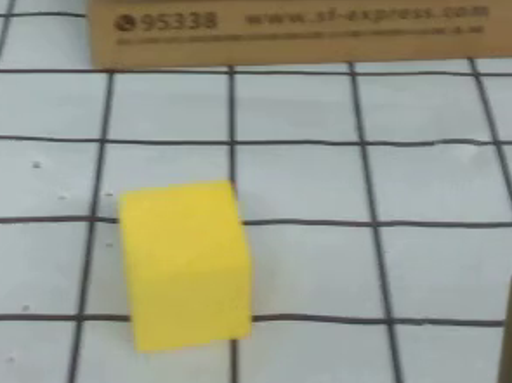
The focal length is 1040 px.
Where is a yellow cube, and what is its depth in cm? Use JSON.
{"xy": [184, 264], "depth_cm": 31.0}
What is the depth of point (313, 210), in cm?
37.5
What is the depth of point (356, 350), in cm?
32.8
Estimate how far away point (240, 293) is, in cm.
31.9
